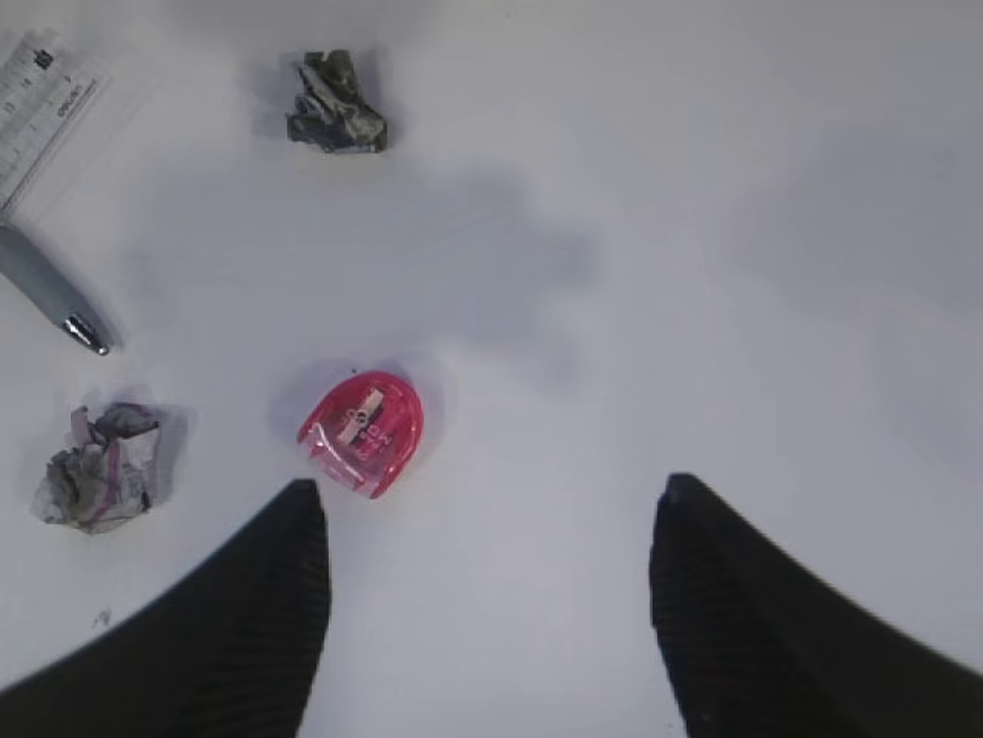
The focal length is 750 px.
Input: Which direction and how far sideways to align the fingertips with the red pencil sharpener? (Unit: meters) A rough figure will do.
Output: left 0.04
Input: Horizontal alignment with the pen requires moving which way, left or right?
Output: left
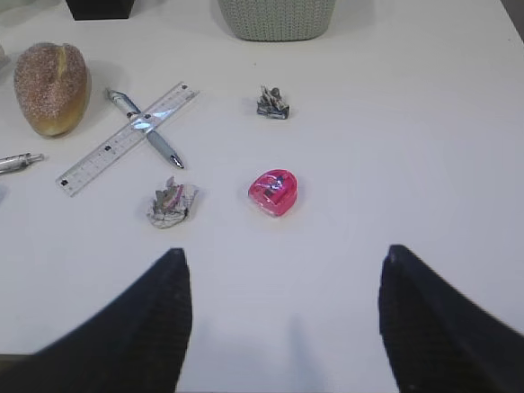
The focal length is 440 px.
Input: Which direction and how far sideways to align the fingertips with the pen at pixel (124, 102)? (Unit: meters) A rough figure will do.
Output: left 0.16
